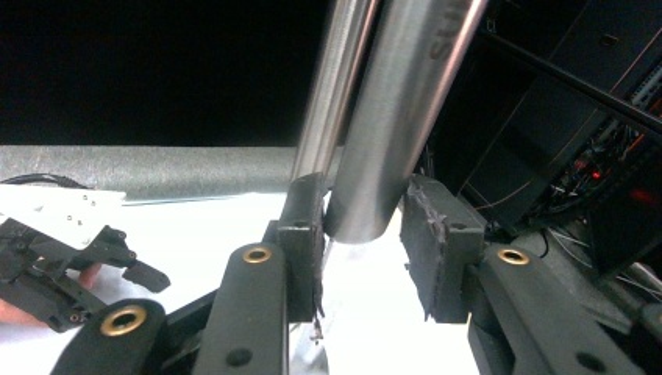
<question>If I drew a straight line from the handle at (391, 117) to the spot at (291, 249), how long would it be in centimeters? Roughly is fine.</question>
<answer>4 centimeters</answer>
<question>Tell me the distance from the viewpoint to the handle at (391, 117).
(1) 8 centimeters
(2) 4 centimeters
(3) 17 centimeters</question>
<answer>(1) 8 centimeters</answer>
<question>The spot at (575, 55) is how far from the spot at (450, 135)?
(1) 51 centimeters
(2) 35 centimeters</question>
<answer>(1) 51 centimeters</answer>
<question>What's the z-distance of the spot at (575, 55) from the camera?
(1) 409 centimeters
(2) 123 centimeters
(3) 224 centimeters
(4) 68 centimeters</question>
<answer>(2) 123 centimeters</answer>
